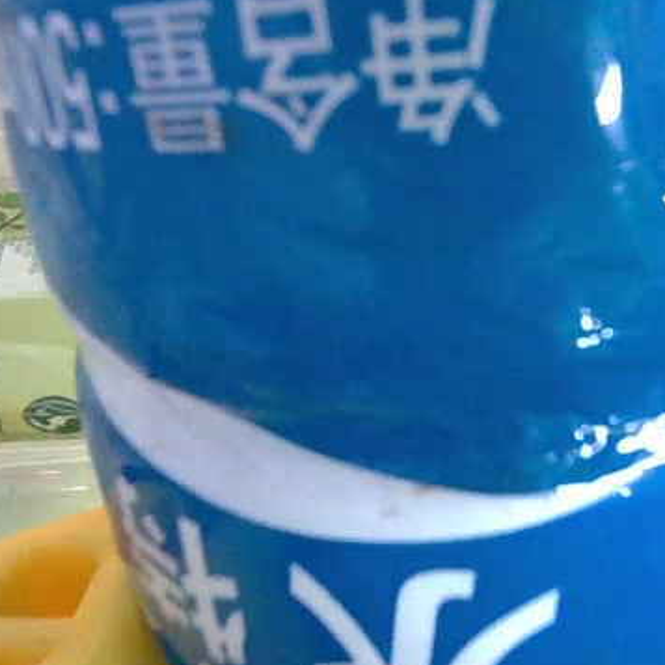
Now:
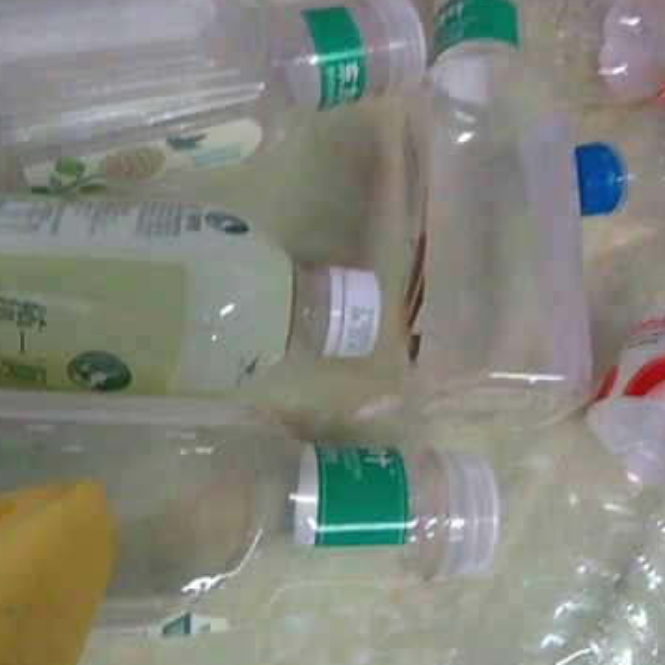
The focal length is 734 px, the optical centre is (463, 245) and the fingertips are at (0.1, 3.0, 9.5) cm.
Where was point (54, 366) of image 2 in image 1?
[10, 413]
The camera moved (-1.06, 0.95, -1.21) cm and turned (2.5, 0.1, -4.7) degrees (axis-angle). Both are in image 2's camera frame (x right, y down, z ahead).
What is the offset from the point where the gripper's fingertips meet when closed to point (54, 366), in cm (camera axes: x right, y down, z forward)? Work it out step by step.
Same point in image 1: (10, 413)
Lens distortion: small
With the camera's turn undone = (10, 413) rotated by (-2.5, -0.1, 4.7) degrees = (-10, 409)
Shift in x = -10 - 54 = -64 px
Pixels from centre = -10 - 463 = -473 px
Depth = (focal length * move right - pixels from centre * move ahead) / shift = (734 * (-1.06) - (-473) * (-1.21)) / (-64) = (-778.04 - 572.33) / (-64) = -1350.37 / (-64) = 21.1 cm
Right of the camera = (x - centre x) * depth / focal length = (54 - 463) * 21.1 / 734 = -11.8 cm
Down from the camera = (y - centre y) * depth / focal length = (366 - 245) * 21.1 / 734 = 3.5 cm
From the fingertips = (right, down, depth) - fingertips = (-11.8, 3.5, 21.1) - (0.1, 3.0, 9.5) = (-11.9, 0.5, 11.6) cm
Is that point where the fingertips would close? no
